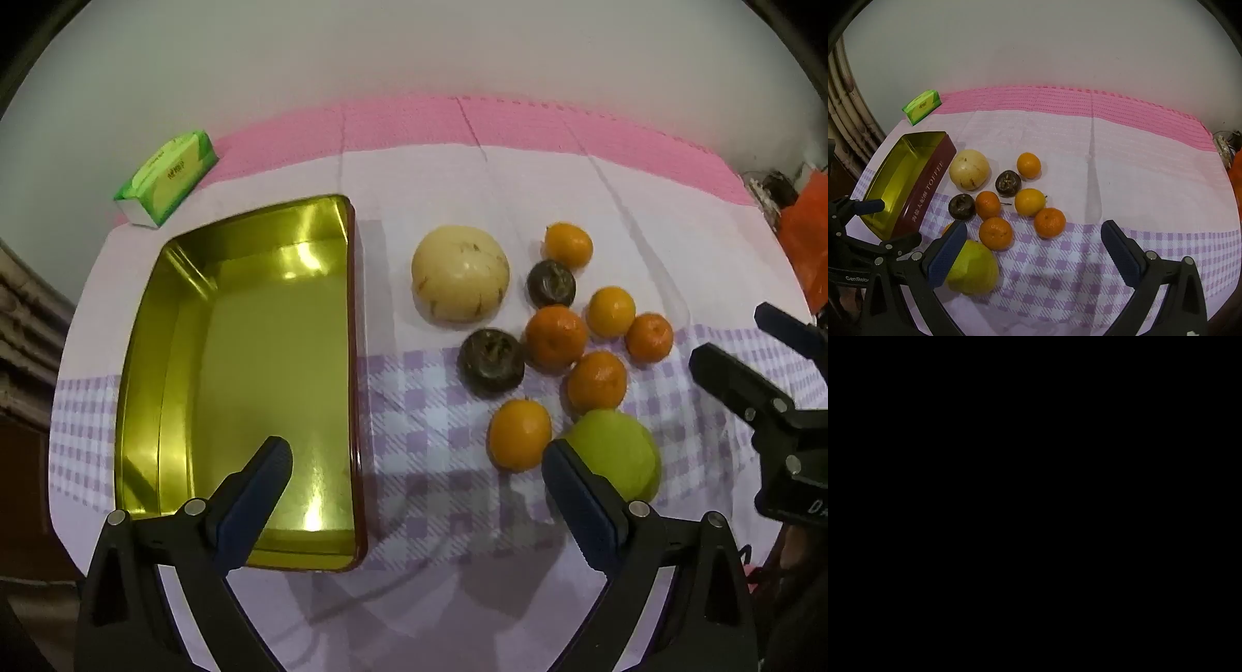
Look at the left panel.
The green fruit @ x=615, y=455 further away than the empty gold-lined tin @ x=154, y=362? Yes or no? No.
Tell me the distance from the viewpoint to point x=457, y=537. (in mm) Somewhere near 162mm.
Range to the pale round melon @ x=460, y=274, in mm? The pale round melon @ x=460, y=274 sits about 182mm away.
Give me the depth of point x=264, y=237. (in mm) I'd say 233mm.
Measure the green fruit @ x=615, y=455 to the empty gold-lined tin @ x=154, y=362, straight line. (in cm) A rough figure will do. Estimated: 31cm.
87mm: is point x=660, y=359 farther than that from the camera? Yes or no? Yes.
